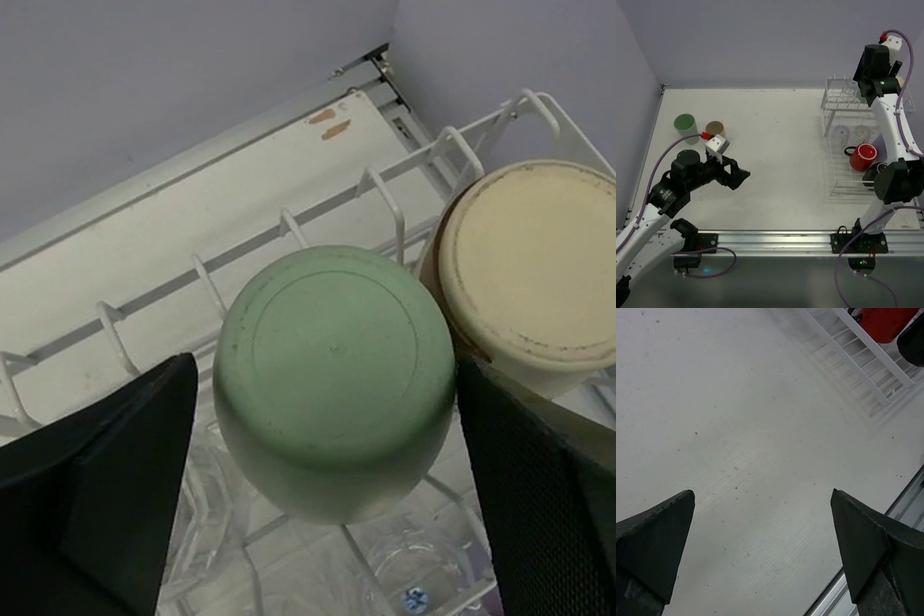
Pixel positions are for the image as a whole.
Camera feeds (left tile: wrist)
Is the gripper lined up with the upside-down beige tumbler located at column 553, row 267 to within 40 millimetres?
A. Yes
B. No
Answer: B
What forward advance puts the fingertips level with the upside-down beige tumbler located at column 553, row 267?
A. 53 millimetres
B. 104 millimetres
C. 27 millimetres
D. 204 millimetres
Answer: C
How far does the pale green tumbler located at column 335, row 364 lie from the point of view of this shot?
A. 133 millimetres
B. 80 millimetres
C. 48 millimetres
D. 222 millimetres
Answer: A
